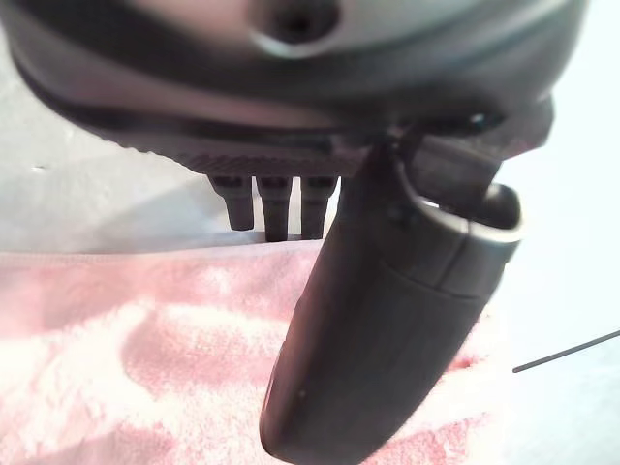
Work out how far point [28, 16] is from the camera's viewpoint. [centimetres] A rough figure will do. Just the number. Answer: 5
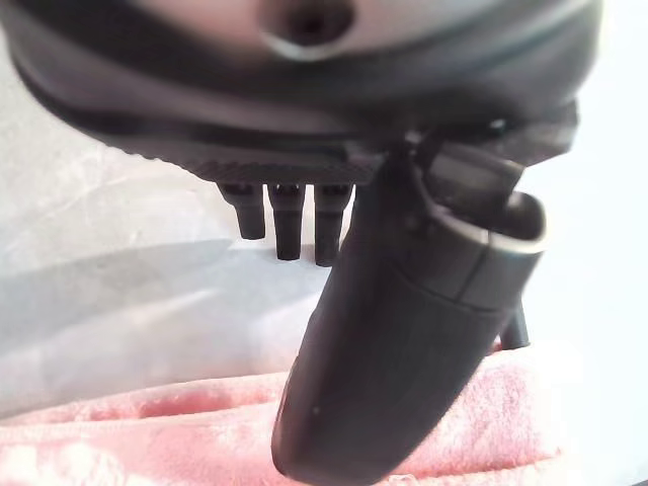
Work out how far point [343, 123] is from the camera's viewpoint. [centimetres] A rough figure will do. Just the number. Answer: 5
